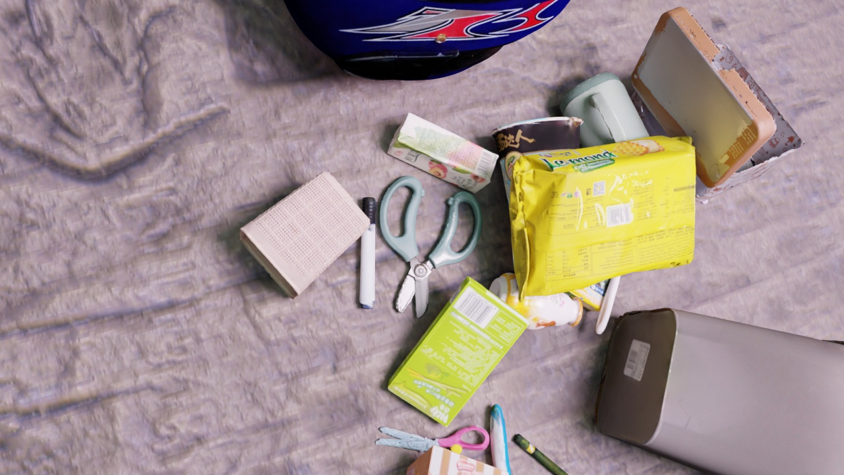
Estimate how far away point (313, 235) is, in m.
0.61
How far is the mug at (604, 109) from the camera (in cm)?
75.2
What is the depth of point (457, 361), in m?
0.67
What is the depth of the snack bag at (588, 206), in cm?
67.7
